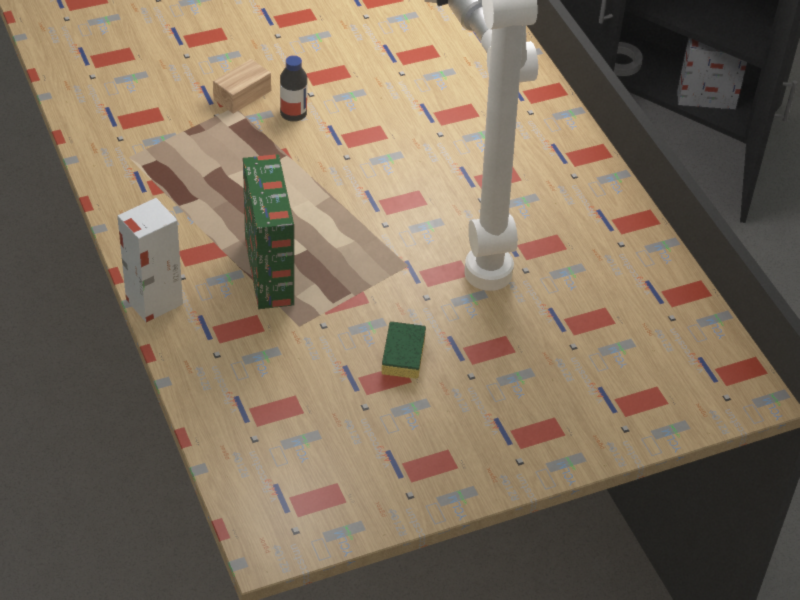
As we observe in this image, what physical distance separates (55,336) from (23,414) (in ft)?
0.765

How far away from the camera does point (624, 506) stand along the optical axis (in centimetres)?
365.8

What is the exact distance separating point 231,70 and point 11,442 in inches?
39.85

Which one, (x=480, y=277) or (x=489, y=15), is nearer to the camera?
(x=489, y=15)

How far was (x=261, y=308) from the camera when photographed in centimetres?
293.7

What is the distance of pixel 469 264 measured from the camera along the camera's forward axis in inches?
117.50

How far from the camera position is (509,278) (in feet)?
9.815

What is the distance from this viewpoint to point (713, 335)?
2945mm

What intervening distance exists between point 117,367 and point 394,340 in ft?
3.968

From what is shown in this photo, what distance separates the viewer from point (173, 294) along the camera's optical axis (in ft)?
9.530

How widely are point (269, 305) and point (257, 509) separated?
418 mm

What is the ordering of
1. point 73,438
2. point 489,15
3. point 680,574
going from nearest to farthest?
1. point 489,15
2. point 680,574
3. point 73,438

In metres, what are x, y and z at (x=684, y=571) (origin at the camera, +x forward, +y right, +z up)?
(3.454, 0.566, -0.540)

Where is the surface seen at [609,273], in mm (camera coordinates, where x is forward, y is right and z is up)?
(3034, 366, 46)

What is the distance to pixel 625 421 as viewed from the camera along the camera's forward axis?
280.8 cm

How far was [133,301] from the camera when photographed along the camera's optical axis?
2911 millimetres

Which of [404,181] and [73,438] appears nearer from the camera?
[404,181]
